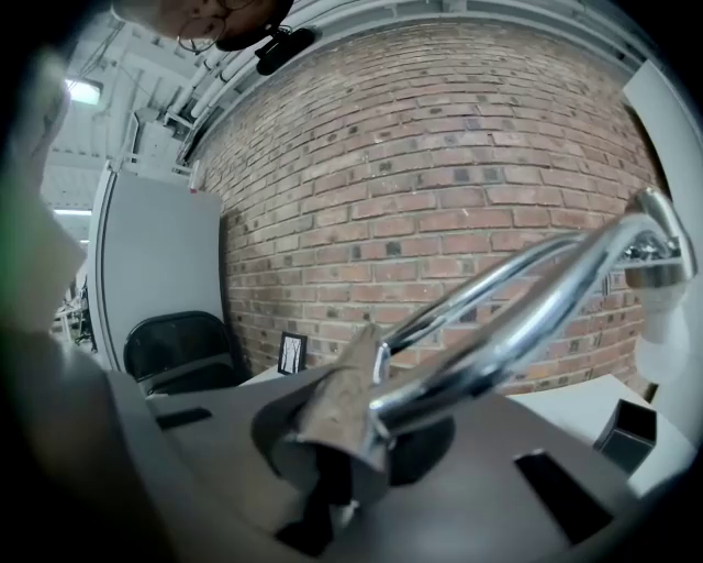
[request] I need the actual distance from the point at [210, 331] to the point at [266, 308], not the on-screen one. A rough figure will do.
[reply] roughly 0.26 metres
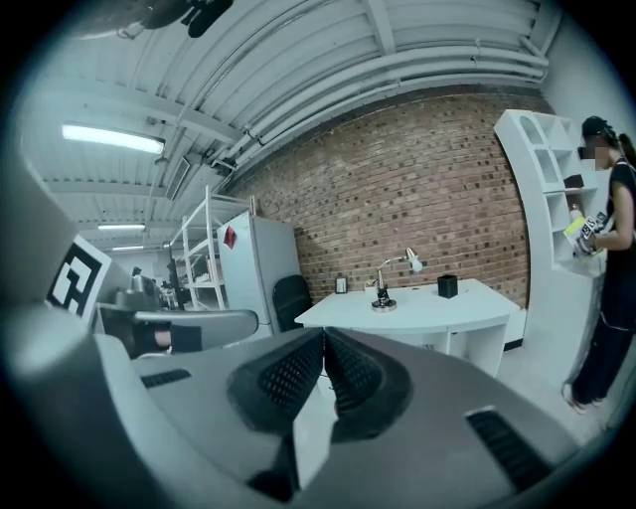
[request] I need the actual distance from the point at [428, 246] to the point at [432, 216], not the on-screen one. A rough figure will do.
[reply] roughly 0.23 metres
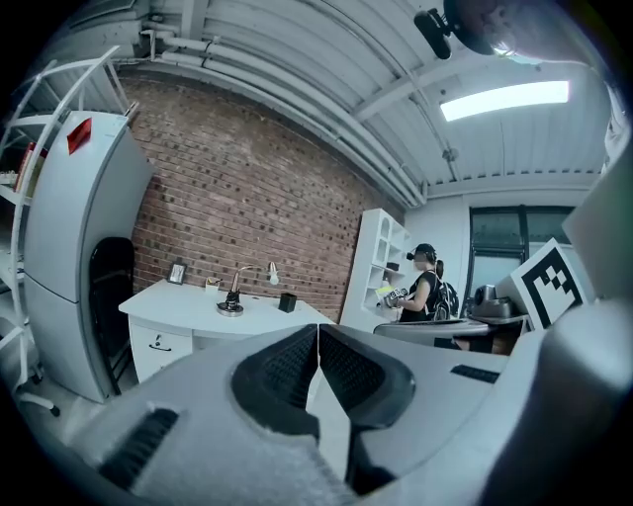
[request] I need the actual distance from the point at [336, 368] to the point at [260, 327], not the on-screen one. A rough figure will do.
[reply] roughly 0.74 metres
